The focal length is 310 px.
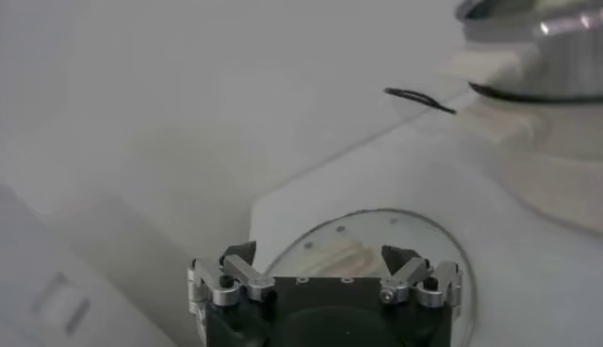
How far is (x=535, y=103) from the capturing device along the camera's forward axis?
265 mm

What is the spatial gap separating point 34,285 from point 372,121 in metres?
0.656

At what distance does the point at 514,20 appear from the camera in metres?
0.243

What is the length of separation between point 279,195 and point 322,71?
26.3 cm

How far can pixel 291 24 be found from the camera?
55.7 centimetres

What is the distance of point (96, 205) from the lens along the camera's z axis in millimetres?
646

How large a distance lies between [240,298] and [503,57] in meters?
0.267

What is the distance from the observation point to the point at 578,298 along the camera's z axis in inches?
10.37

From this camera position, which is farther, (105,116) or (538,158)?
(105,116)

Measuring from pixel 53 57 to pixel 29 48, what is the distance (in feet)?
0.112

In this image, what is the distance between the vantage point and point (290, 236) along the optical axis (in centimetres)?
51.3

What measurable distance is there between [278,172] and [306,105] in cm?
15.6

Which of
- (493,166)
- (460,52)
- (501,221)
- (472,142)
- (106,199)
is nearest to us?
(460,52)

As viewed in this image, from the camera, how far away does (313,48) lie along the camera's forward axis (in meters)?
0.581

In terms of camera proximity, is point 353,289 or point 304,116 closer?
point 353,289

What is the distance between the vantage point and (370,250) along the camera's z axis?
360 mm

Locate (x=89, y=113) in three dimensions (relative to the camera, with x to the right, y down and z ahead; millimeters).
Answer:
(-397, -114, 572)

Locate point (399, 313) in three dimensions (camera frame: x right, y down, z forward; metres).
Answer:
(0.044, 0.063, 0.139)

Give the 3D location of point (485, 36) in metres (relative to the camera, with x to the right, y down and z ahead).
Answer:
(0.162, -0.123, 0.273)

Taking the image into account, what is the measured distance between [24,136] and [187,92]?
31.1 cm

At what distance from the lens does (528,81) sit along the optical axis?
0.262 metres

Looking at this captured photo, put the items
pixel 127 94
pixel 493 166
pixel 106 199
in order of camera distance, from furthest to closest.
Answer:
pixel 106 199 > pixel 127 94 > pixel 493 166

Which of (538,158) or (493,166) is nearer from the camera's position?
(538,158)
